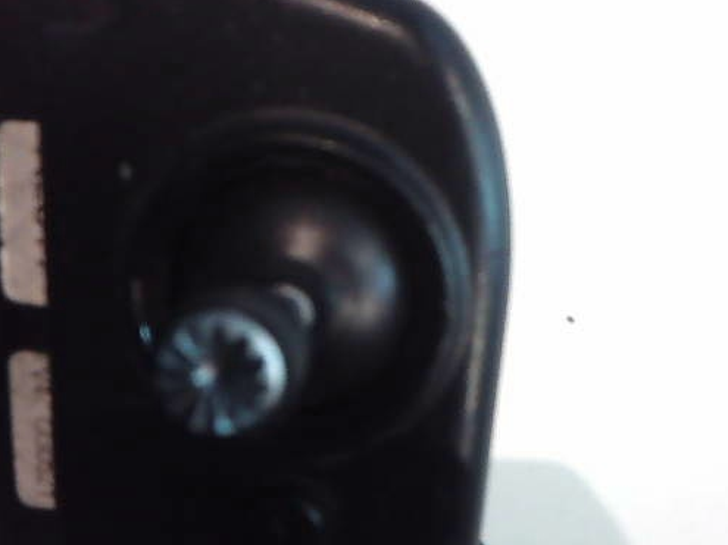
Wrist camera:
- What is the distance between the camera and point (108, 278)? (in cm) Round it.
- Its depth is about 7 cm.
- Let me know the depth of point (625, 425). (in cm) Round it.
- Maybe 11 cm.
- Tell me if point (346, 409) is nearer to the camera than 9.8 cm. Yes or no?
- Yes
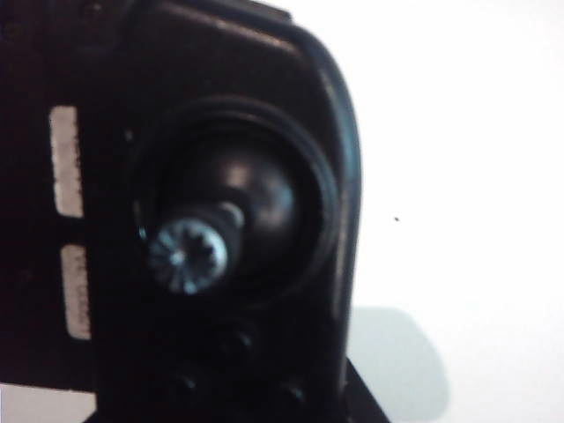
- What is the distance between the camera and point (493, 315)? (in cm) Round it.
- Its depth is about 11 cm.
- Let me know the depth of point (107, 307). (in cm) Round it.
- Maybe 7 cm.
- Tell me if point (486, 287) is nearer to the camera than 6.4 cm. Yes or no?
- No
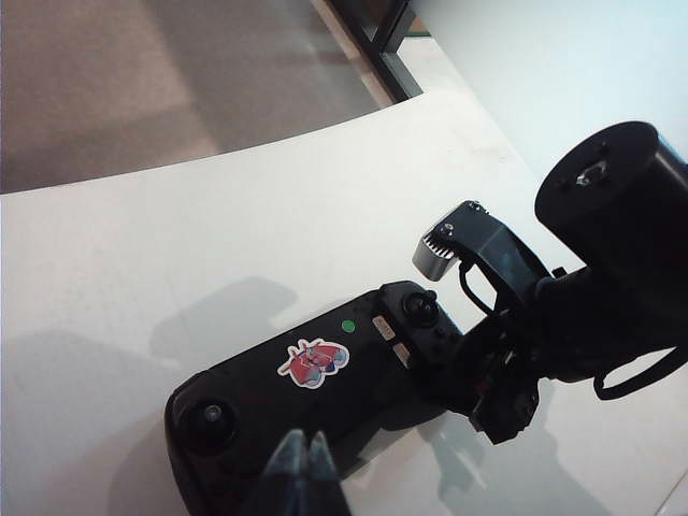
- What is the distance between the camera and point (406, 54)? (in cm) Round it.
- Its depth is about 170 cm.
- Let me know the depth of point (403, 263). (in cm) Round it.
- Maybe 44 cm.
- Tell me if point (372, 460) is nearer to the camera than 50 cm. Yes or no?
- Yes
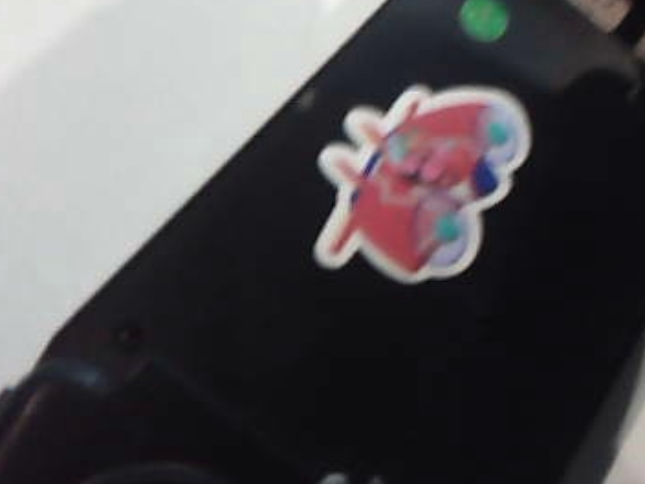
- What is the distance between the camera and point (477, 319)? (in cm) Round it.
- Its depth is about 15 cm.
- Let me know the depth of point (294, 50). (in cm) Round it.
- Maybe 19 cm.
- Tell me if point (504, 292) is nearer to the camera than 10 cm. Yes or no?
- No
